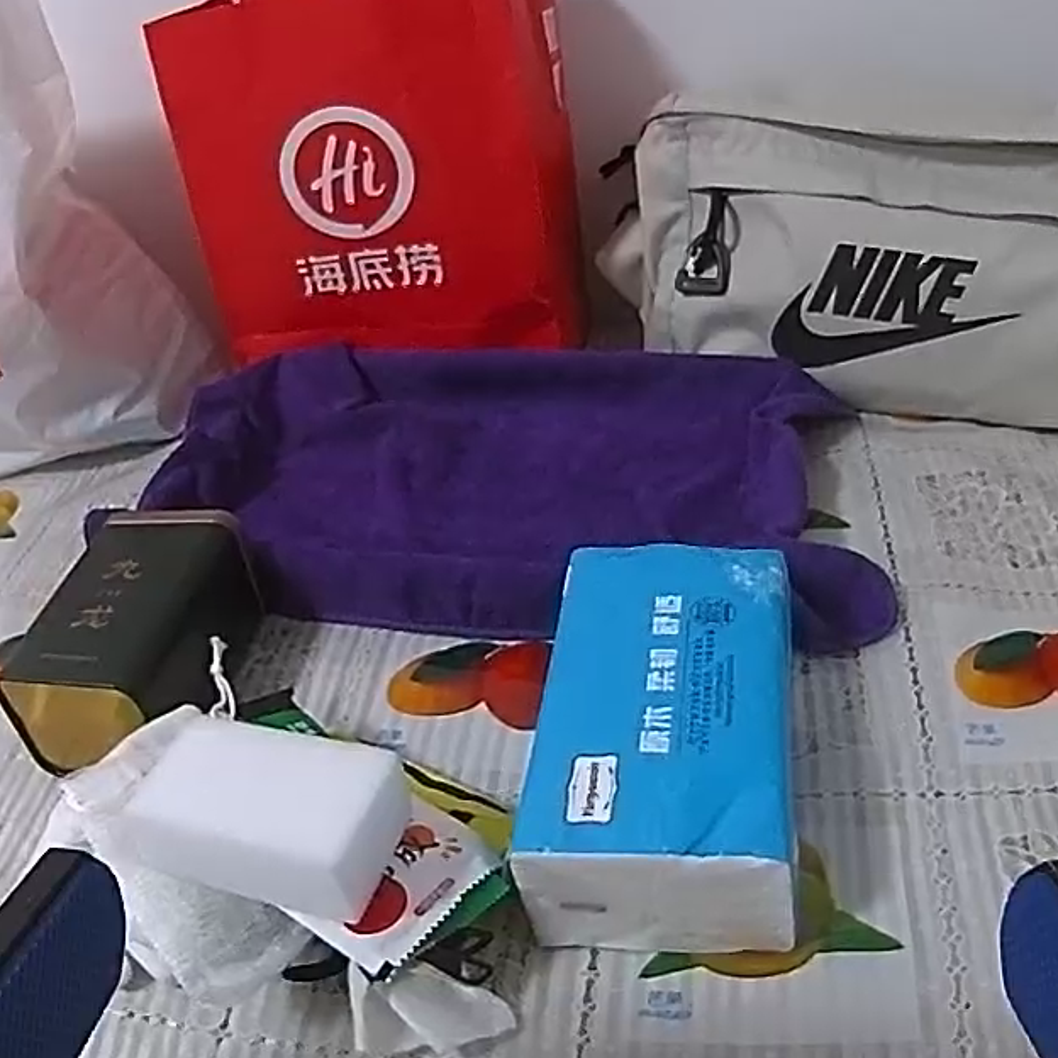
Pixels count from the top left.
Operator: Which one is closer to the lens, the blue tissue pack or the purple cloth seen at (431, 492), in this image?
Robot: The blue tissue pack.
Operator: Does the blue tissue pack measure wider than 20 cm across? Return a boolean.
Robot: False
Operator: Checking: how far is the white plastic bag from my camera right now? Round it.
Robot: About 57 cm.
